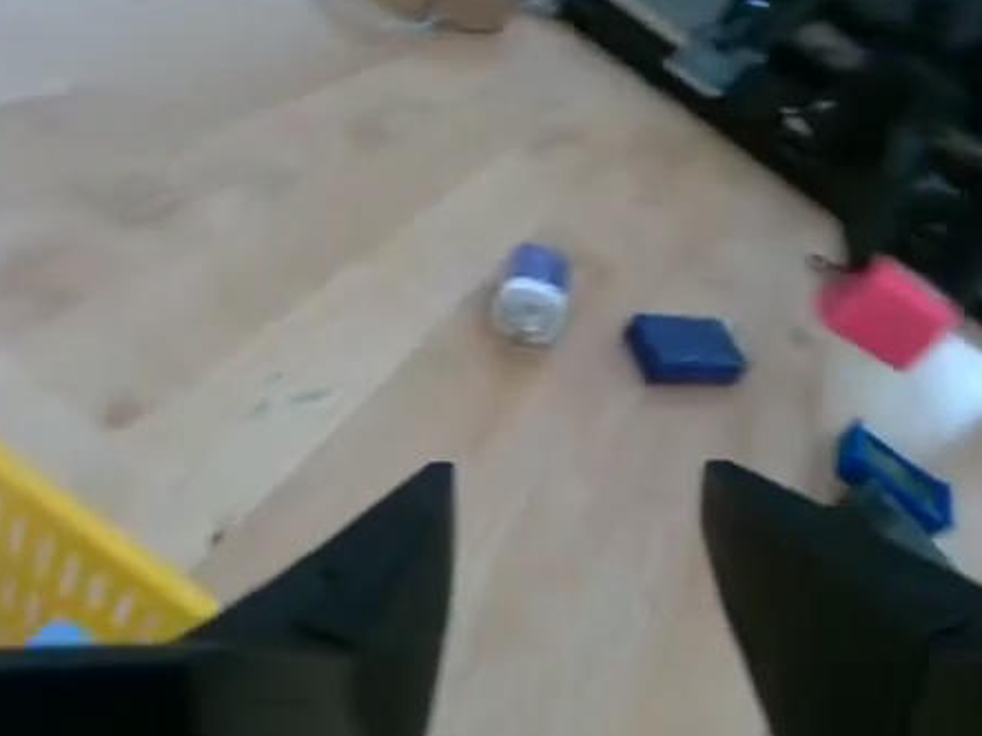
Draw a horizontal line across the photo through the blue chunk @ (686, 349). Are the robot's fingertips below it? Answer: Yes.
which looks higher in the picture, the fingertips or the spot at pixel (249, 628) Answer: The fingertips are higher in the picture.
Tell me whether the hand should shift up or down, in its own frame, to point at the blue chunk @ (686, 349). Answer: You'd move down.
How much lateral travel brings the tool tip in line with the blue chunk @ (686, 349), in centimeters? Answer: Close to 7.6 centimeters to the right.
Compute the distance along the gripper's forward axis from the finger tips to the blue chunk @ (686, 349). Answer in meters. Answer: Approximately 0.237 meters.
